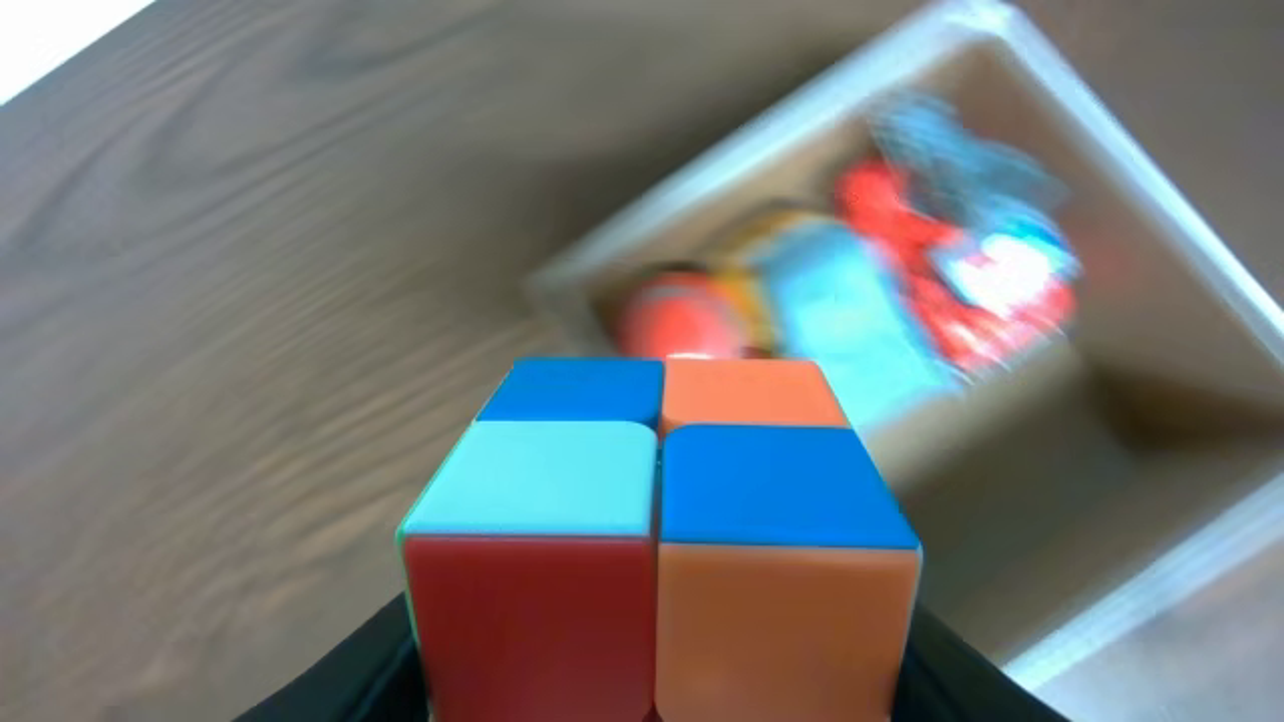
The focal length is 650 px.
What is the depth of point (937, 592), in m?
0.29
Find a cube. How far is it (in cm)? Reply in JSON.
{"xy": [791, 558], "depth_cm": 6.2}
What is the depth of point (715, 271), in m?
0.26
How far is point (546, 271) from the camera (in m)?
0.33
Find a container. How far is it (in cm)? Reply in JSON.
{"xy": [1064, 472], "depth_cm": 29.1}
